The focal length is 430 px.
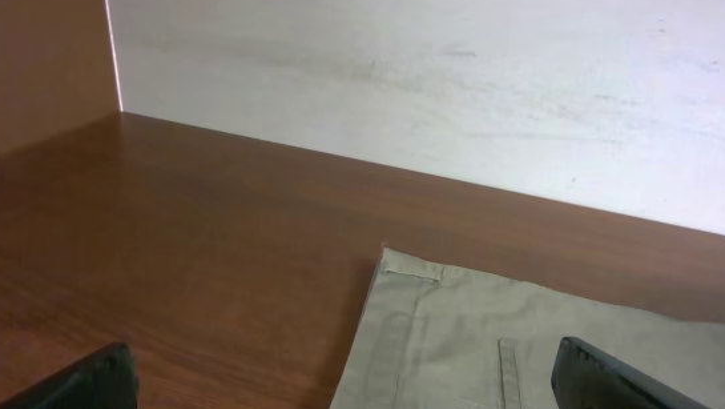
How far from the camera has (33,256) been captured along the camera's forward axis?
0.369 meters

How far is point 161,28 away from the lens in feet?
2.077

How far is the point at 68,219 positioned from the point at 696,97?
2.338ft

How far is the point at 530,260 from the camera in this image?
467 millimetres

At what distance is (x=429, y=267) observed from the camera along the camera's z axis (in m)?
0.431

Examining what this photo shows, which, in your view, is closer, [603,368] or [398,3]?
[603,368]

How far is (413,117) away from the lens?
60.5cm

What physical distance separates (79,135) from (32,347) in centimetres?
41.8

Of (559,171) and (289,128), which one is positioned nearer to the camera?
(559,171)

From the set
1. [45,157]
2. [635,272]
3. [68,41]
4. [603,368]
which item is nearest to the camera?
[603,368]

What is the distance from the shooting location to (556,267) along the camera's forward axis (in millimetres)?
463

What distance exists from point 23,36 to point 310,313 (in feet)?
1.732

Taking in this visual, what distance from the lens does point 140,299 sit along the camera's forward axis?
0.342 meters

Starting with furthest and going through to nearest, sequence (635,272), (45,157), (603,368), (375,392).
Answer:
(45,157) → (635,272) → (375,392) → (603,368)

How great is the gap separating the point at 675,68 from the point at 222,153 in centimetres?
57.6

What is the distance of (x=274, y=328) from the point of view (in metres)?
0.334

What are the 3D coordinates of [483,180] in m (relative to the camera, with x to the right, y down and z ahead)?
(0.172, -0.034, 0.622)

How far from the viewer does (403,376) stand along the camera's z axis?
31.1 cm

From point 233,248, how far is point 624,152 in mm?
498

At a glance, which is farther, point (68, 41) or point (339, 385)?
point (68, 41)

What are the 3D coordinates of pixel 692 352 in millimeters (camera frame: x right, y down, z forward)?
(282, 126, 373)

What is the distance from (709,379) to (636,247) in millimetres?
203

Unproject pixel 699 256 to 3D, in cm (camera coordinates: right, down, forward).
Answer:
(39.9, 6.2, 52.0)
